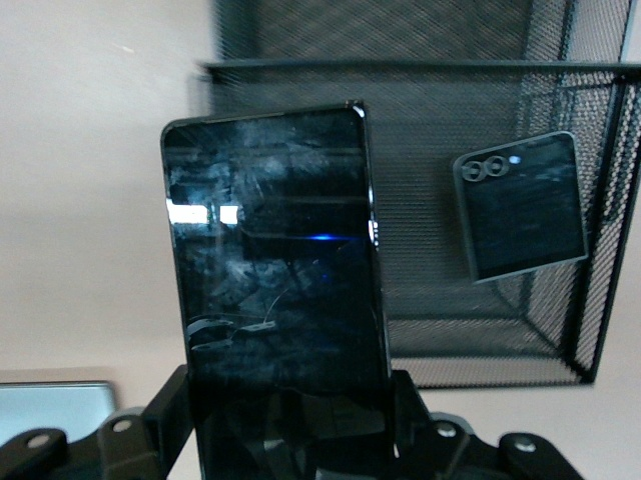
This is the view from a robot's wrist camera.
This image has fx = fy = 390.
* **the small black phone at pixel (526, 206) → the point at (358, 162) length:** 151 millimeters.
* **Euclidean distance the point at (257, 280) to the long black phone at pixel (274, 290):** 7 millimeters.
